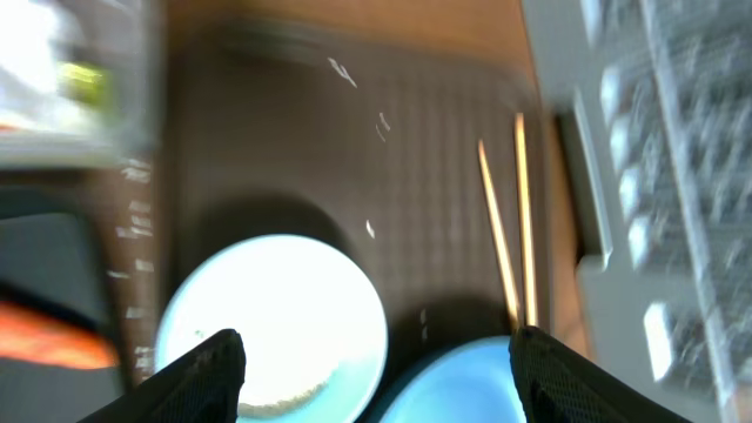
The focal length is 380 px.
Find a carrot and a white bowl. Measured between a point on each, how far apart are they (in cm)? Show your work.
Carrot: at (42, 341), depth ~ 19.1 cm
White bowl: at (277, 288), depth ~ 23.9 cm
Gap across the image ~ 10.8 cm
Depth gap = 23.9 - 19.1 = 4.8 cm
Total distance = sqrt(gap across the image**2 + depth gap**2) = sqrt(10.8**2 + 4.8**2) = 11.8 cm
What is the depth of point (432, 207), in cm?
30.0
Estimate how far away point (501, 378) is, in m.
0.302
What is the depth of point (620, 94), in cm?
29.6
